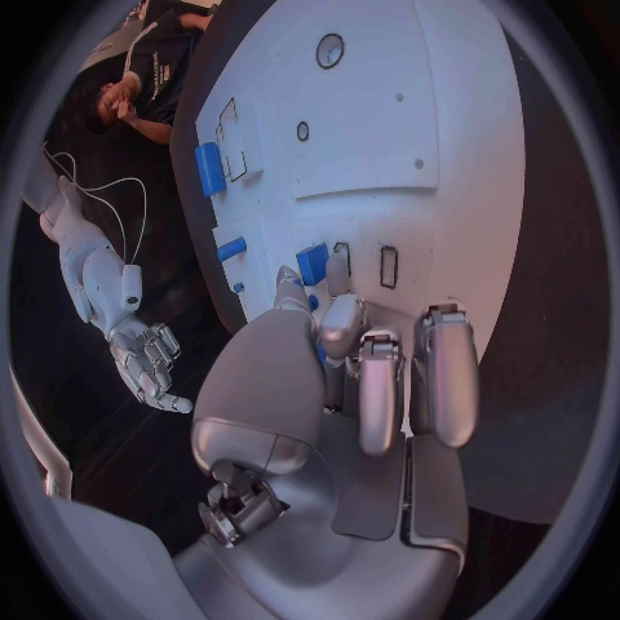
1. Less than 10 cm from the camera: is that where the spot at pixel x=271, y=297 is? Format: JSON
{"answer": false}
2. Less than 30 cm from the camera: is that where the spot at pixel x=271, y=288 is? Format: JSON
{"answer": true}
3. Less than 10 cm from the camera: is that where the spot at pixel x=208, y=147 is? Format: JSON
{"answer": false}
